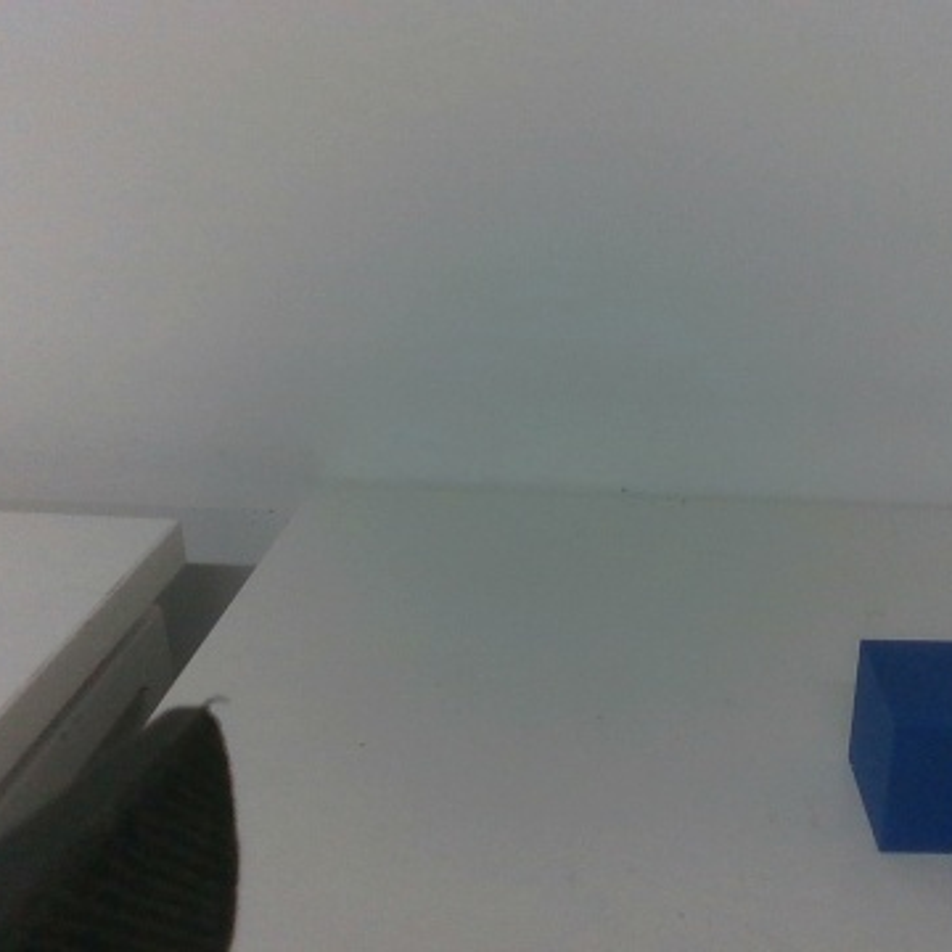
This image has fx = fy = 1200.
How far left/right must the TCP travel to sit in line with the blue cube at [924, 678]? Right: 0.119 meters.
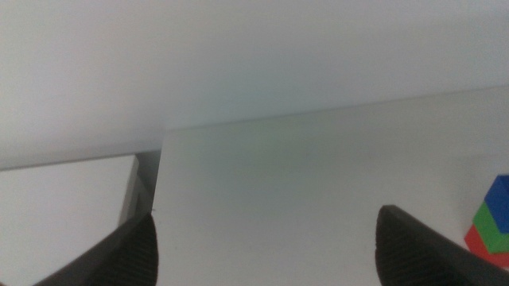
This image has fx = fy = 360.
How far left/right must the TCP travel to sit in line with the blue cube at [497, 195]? Right: 0.290 meters.
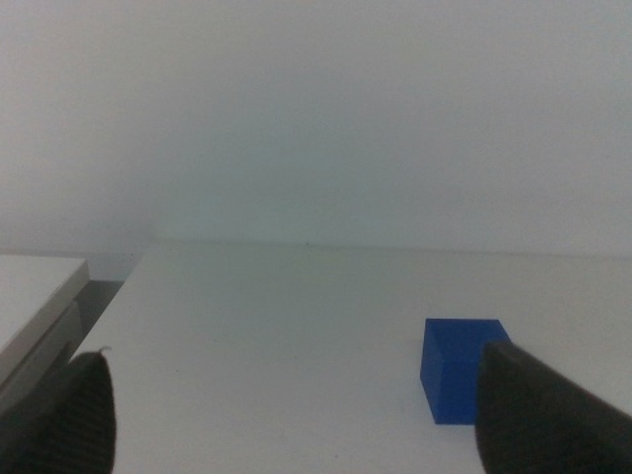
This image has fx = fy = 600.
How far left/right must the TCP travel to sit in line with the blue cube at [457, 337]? Right: 0.119 meters.
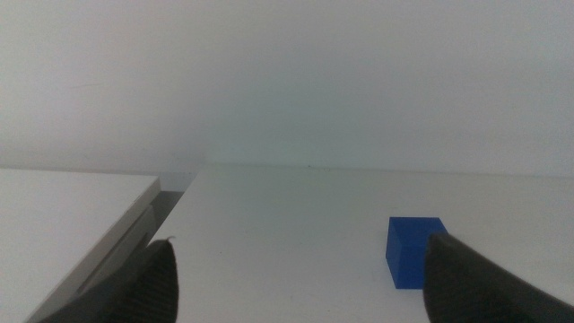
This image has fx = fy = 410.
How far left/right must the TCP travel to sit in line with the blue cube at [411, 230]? Right: 0.119 meters.
